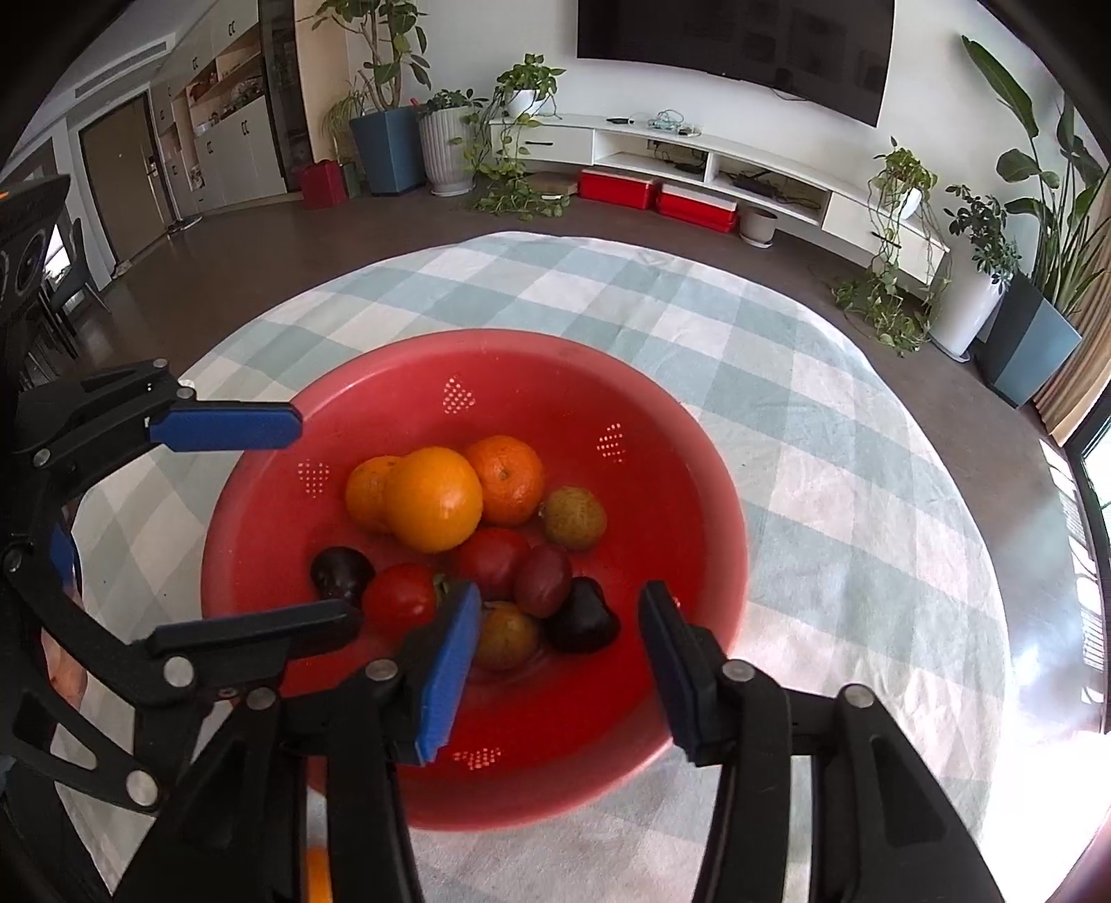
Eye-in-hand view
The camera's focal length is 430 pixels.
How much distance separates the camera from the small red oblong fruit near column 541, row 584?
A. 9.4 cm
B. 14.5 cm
B
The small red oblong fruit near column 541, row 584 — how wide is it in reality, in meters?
0.019 m
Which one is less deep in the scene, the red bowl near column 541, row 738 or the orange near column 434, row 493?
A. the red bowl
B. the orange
A
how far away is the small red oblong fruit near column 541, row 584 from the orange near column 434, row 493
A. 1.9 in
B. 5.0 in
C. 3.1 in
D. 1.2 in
A
